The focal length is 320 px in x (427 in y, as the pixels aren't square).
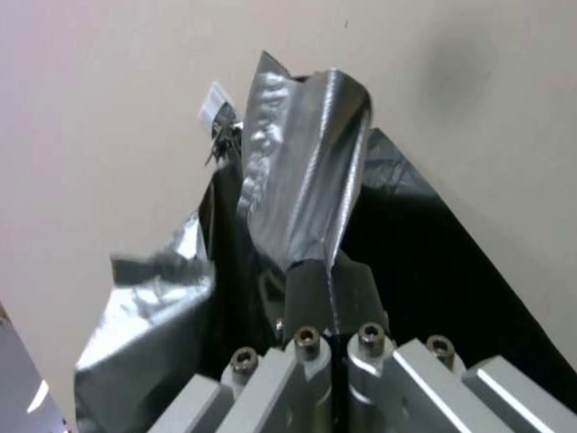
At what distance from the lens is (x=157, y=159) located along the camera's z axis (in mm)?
479

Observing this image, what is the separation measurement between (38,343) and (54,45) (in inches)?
17.19

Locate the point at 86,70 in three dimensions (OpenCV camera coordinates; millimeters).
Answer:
(-319, -173, 526)

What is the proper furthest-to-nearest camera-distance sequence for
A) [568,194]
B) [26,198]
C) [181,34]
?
[26,198] → [181,34] → [568,194]

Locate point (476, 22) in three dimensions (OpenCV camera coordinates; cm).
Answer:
(17.8, -13.8, 30.2)

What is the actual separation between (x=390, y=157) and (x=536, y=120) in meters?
0.135

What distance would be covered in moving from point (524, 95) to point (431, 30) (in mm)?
98

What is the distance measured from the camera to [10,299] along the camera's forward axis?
2.277 feet

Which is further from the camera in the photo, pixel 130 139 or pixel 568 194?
pixel 130 139

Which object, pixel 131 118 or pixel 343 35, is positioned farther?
pixel 131 118

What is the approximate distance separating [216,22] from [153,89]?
4.99 inches

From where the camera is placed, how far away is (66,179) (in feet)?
1.890

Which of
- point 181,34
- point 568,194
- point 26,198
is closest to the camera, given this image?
point 568,194

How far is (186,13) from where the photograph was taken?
1.420 feet

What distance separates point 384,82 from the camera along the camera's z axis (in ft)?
1.116

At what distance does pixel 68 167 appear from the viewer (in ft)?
1.871

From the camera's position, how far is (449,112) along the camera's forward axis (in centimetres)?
31.8

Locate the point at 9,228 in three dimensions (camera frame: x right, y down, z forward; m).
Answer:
(-0.562, 0.019, 0.670)

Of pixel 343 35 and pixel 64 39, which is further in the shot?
pixel 64 39

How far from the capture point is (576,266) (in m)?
0.287

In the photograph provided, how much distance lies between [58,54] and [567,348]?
0.753m

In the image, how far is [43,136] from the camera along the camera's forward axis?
0.593 meters

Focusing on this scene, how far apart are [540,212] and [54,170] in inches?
28.30
